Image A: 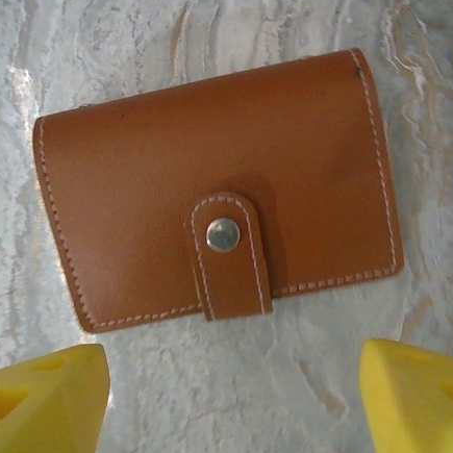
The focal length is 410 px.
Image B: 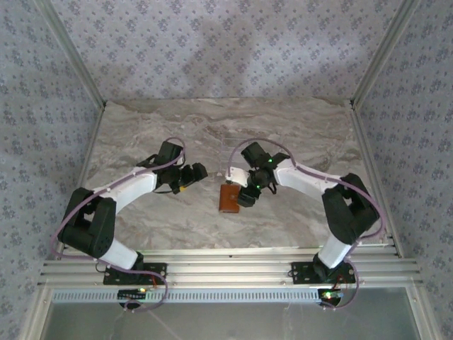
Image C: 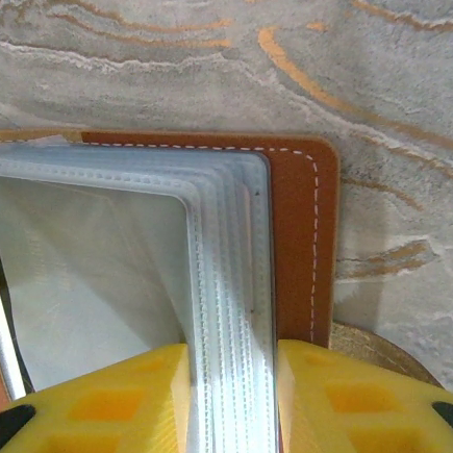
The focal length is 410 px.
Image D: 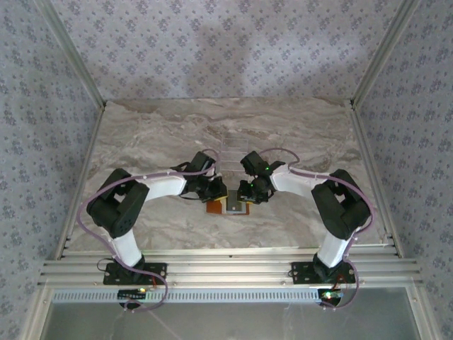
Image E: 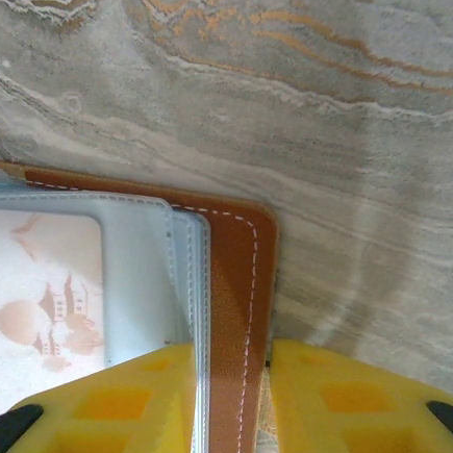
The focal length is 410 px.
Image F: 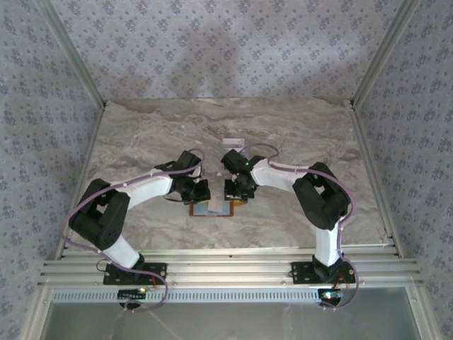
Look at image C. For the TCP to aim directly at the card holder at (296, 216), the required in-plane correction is 1.2 cm right and 3.6 cm up.
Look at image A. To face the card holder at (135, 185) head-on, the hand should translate 2.9 cm left and 2.6 cm up.
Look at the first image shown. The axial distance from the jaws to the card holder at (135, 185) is 4.4 cm.
